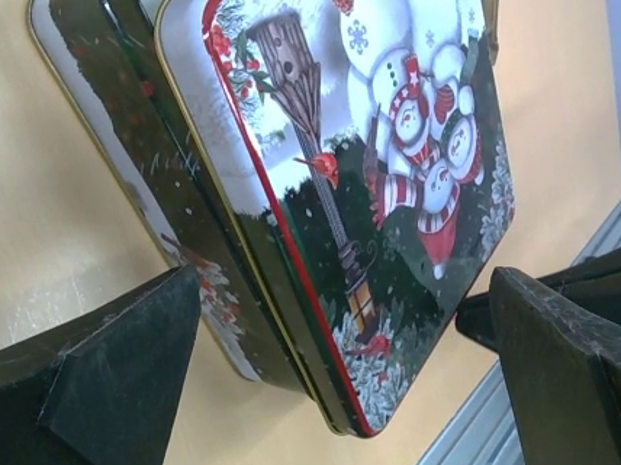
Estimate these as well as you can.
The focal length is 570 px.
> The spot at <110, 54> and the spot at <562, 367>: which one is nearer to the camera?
the spot at <562, 367>
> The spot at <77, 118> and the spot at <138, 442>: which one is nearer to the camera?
the spot at <138, 442>
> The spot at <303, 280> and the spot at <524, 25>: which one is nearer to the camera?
the spot at <303, 280>
